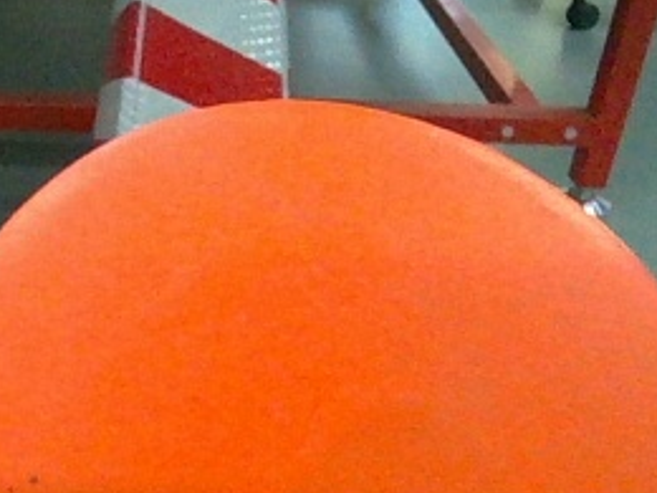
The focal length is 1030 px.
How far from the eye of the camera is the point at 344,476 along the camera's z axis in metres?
0.063

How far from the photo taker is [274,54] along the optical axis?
3.095 ft

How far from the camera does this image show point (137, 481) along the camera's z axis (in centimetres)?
6.1

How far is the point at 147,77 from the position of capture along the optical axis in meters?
0.913

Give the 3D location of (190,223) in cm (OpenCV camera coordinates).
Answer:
(-0.9, -0.1, 6.4)

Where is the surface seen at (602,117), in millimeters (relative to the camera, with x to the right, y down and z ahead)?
(340, -163, 1363)

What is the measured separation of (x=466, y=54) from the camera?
5.334 feet

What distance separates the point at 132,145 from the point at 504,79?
147.3 cm

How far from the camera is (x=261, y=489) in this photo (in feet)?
0.204

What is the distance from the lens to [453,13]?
1.724 meters

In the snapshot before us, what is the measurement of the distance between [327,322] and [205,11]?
2.885 feet

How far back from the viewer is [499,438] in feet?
0.215

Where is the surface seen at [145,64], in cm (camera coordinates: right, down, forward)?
(-16.7, -16.5, 90.9)

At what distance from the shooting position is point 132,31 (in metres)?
0.905

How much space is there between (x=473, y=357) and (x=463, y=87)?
1.797m
